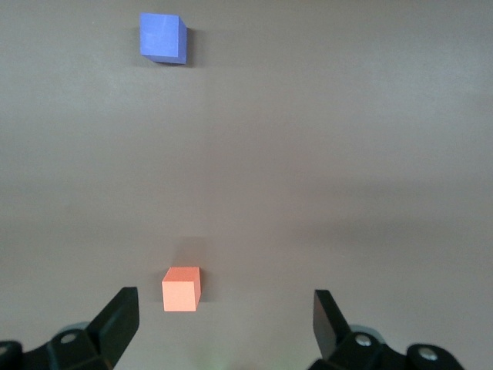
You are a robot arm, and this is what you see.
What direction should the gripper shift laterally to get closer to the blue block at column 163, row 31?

left

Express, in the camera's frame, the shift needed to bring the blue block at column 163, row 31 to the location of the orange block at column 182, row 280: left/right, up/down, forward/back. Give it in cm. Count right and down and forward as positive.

+0.7, +41.7, +10.1

